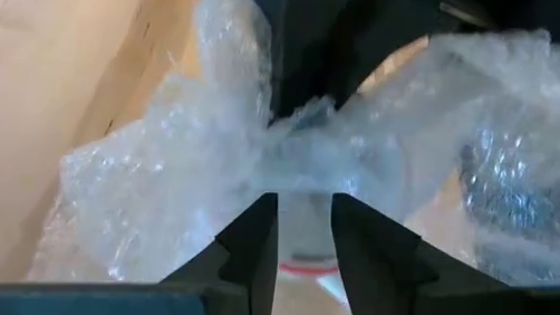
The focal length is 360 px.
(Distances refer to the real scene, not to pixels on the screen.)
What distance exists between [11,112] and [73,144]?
0.151ft

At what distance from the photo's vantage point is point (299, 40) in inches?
5.16

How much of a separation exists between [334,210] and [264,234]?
0.032 meters

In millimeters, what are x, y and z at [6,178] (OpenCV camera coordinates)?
(-165, 12, 213)

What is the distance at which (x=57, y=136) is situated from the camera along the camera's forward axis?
9.19 inches

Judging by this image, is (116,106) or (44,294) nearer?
(44,294)

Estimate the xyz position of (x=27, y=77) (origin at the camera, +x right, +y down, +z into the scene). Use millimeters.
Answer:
(-177, -56, 246)

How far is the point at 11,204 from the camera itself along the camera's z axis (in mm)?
208

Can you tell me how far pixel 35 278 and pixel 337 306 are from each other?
7.02 inches

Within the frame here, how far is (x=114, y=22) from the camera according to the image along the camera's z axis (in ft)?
0.952

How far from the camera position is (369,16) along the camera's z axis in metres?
0.127

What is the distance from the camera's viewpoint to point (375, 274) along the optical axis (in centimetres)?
7.4

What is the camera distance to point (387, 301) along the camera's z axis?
2.74 inches

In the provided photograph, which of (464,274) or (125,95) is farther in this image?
(125,95)

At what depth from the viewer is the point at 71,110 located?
0.803 feet

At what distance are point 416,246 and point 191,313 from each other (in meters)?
0.051

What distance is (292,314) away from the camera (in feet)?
0.743

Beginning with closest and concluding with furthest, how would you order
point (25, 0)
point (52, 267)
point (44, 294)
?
point (44, 294), point (52, 267), point (25, 0)

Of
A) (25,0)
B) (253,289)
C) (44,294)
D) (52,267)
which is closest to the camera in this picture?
(44,294)

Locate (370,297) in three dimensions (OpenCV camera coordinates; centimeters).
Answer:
(1.9, 3.0, 7.8)

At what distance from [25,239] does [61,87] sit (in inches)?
4.25

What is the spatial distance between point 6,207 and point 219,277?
8.24 inches

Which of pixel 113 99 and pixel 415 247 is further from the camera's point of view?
pixel 113 99
